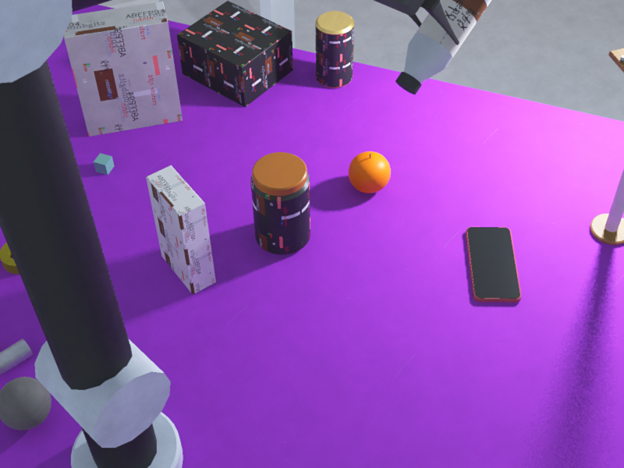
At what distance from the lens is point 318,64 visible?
162.6 centimetres

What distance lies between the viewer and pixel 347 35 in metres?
1.57

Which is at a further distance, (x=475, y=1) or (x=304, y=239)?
(x=304, y=239)

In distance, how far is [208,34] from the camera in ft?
5.30

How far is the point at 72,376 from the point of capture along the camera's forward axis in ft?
3.12

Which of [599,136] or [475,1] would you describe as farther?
[599,136]

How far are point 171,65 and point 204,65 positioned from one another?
12.1cm

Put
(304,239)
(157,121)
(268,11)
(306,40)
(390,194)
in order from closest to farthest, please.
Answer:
(304,239), (390,194), (157,121), (268,11), (306,40)

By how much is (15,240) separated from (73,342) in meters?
0.15

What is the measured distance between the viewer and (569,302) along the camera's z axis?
132.3 cm

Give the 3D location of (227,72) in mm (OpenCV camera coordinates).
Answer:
(-145, -276, 1588)

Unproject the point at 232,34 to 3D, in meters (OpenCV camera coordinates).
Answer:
(-0.138, -0.346, 1.615)

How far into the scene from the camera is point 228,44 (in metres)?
1.60

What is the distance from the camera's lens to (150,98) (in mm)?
1545

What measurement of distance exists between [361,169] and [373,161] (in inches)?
0.90

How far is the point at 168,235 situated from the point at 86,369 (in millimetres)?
394

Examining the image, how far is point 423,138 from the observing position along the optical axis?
1559 millimetres
